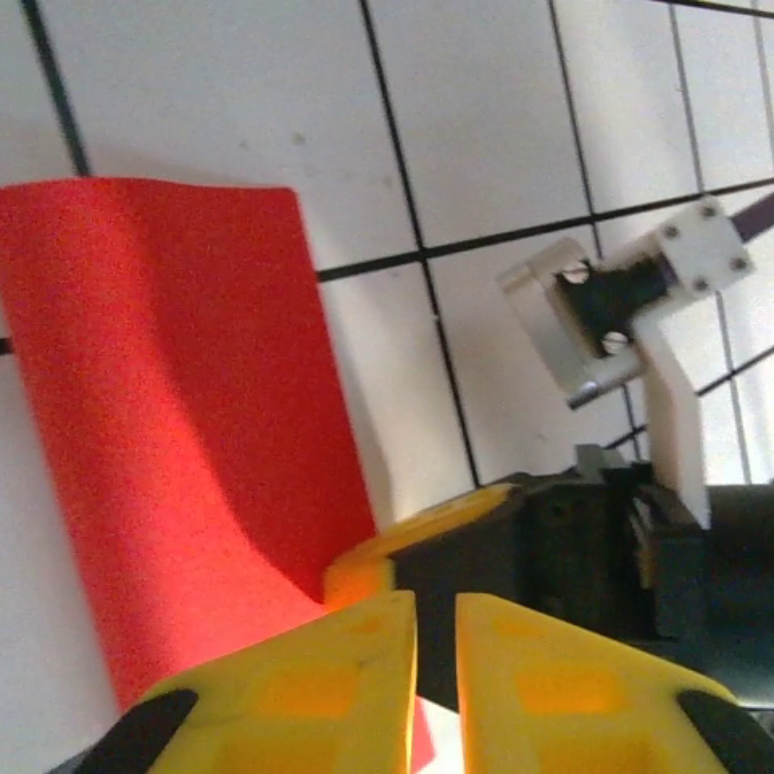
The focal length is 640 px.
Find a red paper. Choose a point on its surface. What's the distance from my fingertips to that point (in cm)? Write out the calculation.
Where the fingertips would meet: pixel (433, 623), depth ≈ 9.4 cm
Red paper: pixel (163, 310), depth ≈ 16.7 cm
Ahead = object depth - fingertip depth = 16.7 - 9.4 = 7.3 cm
Right of the fingertips ≈ -7.0 cm
Down from the fingertips ≈ -5.5 cm
Distance = √(ahead² + right² + down²) = √(7.3² + (-7.0)² + (-5.5)²) = 11.5 cm
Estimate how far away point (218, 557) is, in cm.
17.1
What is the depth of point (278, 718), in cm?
6.0
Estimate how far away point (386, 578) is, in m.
0.167
